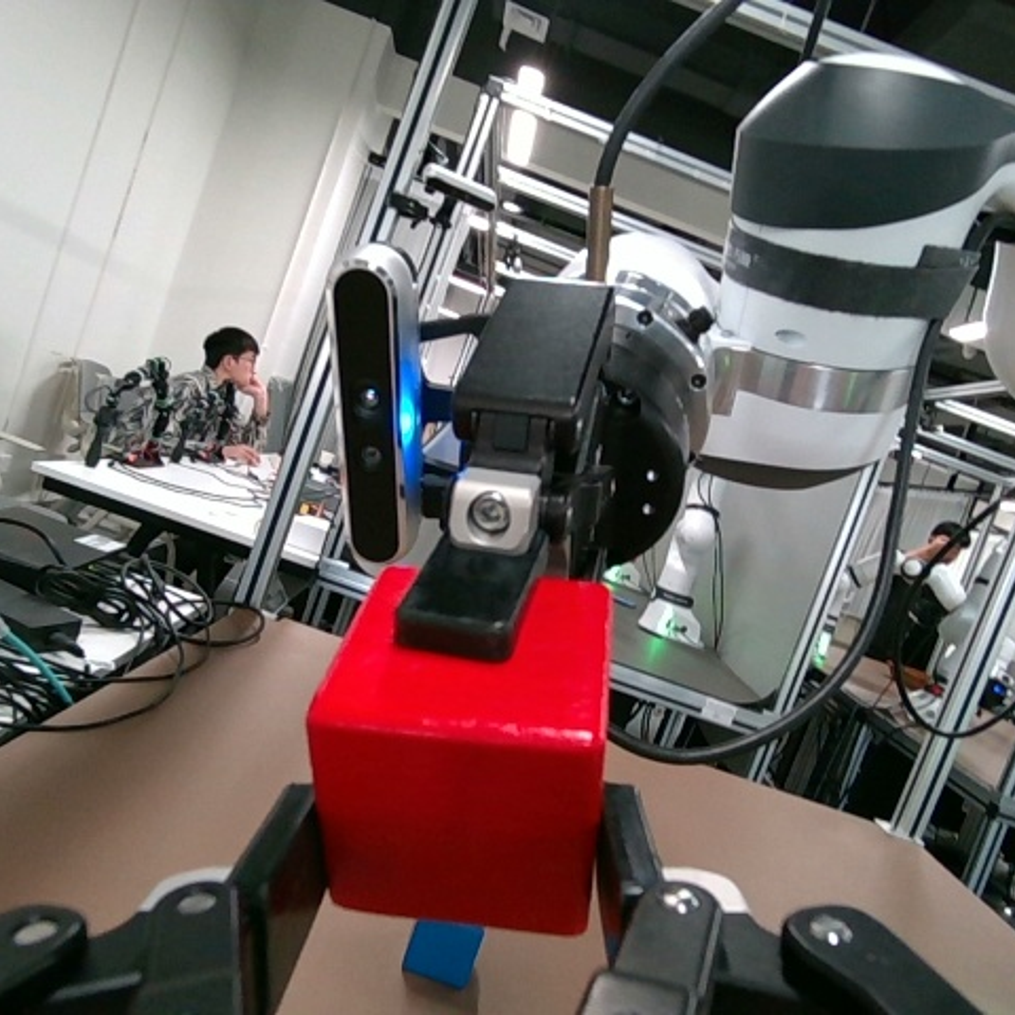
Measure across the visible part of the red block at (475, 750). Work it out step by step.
Physical size ≈ 4.8 cm
Endpoints: (310, 739), (601, 759)
Apparent size = √((601 − 310)² + (759 − 739)²) = 292 px
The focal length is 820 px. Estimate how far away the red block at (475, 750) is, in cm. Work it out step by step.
Depth = focal length × physical size / apparent size = 820 × 4.8 / 292 = 13.5 cm
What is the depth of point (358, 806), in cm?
14.2
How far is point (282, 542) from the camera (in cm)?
138.5
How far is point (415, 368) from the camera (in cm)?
22.1
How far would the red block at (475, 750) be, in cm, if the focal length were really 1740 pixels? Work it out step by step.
Depth = focal length × physical size / apparent size = 1740 × 4.8 / 292 = 28.6 cm
